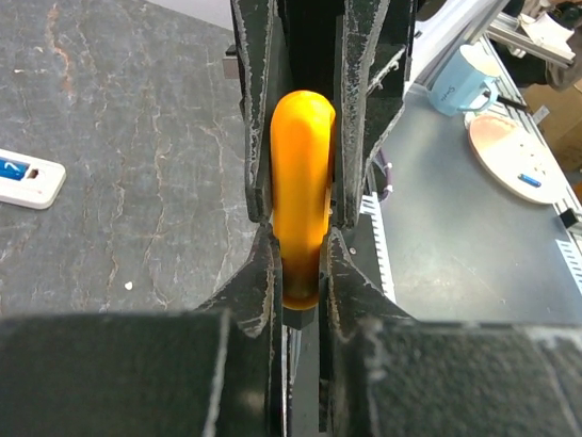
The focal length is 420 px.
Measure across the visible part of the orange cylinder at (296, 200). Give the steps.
True span ≈ 1.6 cm
Endpoints: (273, 200), (329, 200)
Span in the image = 329 − 273 = 56 px
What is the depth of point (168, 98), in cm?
52.9
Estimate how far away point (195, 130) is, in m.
0.515
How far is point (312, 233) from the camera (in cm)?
12.4
